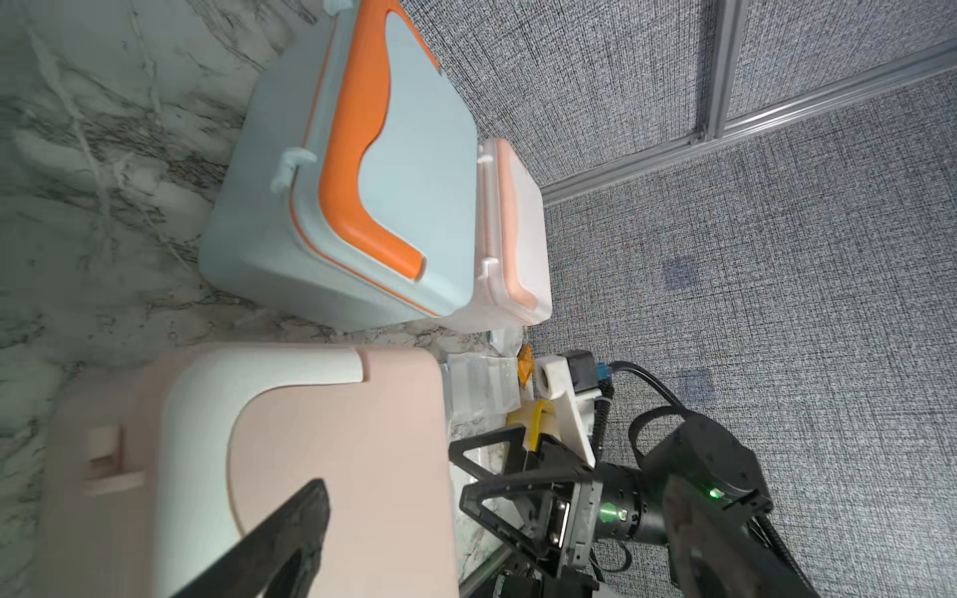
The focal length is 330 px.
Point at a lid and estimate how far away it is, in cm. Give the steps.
Position in the image: (516, 243)
Edge pixels: (509, 144), (522, 320)
Size in pixels = sqrt((522 - 509)^2 + (320 - 144)^2) = 176 px
True size ≈ 21.6 cm
Depth = focal length * true size / size in pixels = 330 * 21.6 / 176 = 40.5 cm
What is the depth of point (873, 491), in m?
0.549
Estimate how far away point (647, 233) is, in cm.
79.4
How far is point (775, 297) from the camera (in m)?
0.657
